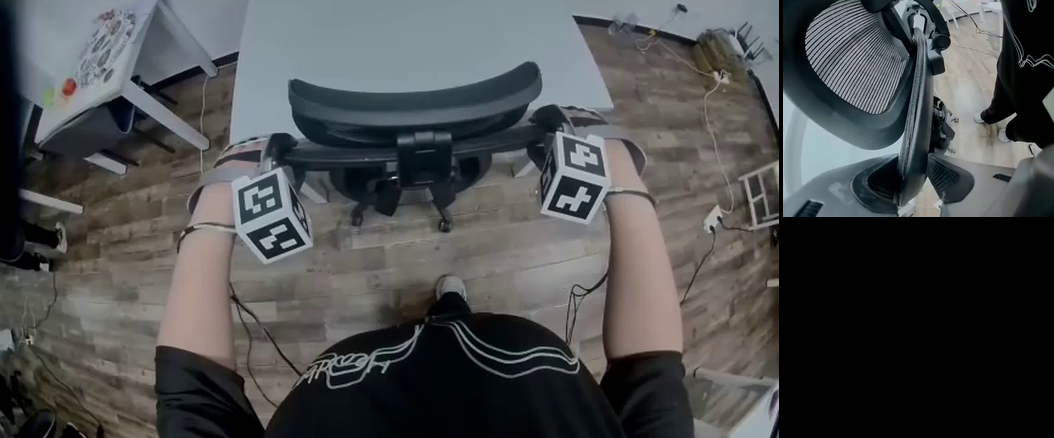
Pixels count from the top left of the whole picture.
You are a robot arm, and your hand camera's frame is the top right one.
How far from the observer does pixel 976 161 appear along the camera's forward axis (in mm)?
676

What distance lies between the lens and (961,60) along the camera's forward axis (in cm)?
126.5

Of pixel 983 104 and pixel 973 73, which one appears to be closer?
pixel 983 104

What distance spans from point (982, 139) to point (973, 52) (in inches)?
57.87

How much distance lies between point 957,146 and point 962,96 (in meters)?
0.681

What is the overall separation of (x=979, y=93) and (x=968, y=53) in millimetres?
864

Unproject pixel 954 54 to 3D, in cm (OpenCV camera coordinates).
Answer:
(72.4, -107.1, 140.6)

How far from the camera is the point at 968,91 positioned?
1.040 metres

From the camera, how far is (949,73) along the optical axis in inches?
52.42

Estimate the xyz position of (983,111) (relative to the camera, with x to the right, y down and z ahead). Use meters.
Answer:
(0.765, 0.024, 0.819)

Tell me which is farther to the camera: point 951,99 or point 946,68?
point 946,68

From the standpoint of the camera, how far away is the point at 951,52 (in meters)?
1.483

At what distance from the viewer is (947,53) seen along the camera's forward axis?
1.523 metres

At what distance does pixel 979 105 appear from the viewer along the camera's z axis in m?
0.899

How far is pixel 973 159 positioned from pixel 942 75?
4.446 ft

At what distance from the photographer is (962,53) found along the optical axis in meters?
1.308

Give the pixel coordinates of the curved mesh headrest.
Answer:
[851,60]
